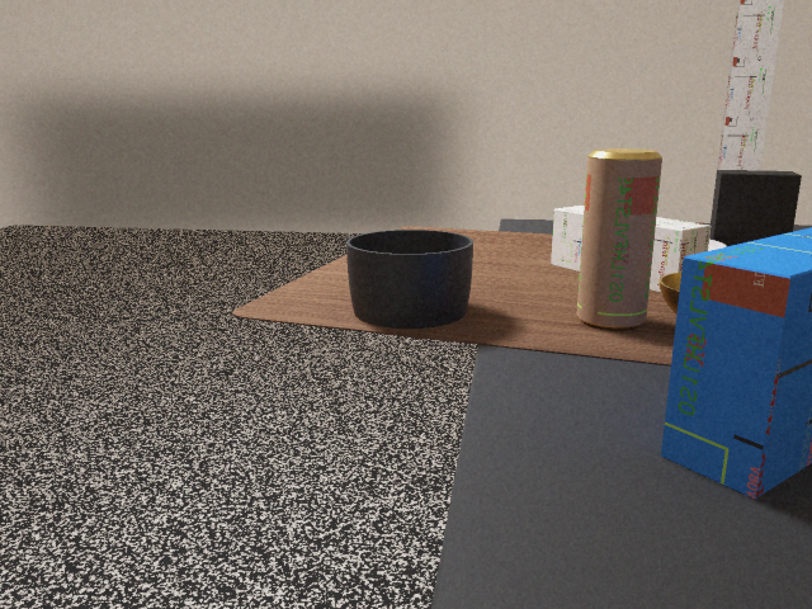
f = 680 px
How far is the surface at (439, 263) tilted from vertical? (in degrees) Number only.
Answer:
0
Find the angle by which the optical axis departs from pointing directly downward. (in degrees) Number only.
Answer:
73
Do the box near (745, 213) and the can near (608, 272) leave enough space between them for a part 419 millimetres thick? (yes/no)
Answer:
no
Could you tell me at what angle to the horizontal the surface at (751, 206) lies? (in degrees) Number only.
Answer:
90
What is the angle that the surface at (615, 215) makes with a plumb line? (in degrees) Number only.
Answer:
0
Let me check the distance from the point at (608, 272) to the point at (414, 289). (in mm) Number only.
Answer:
146
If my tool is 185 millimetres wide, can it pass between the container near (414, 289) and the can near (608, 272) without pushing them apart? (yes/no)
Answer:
no
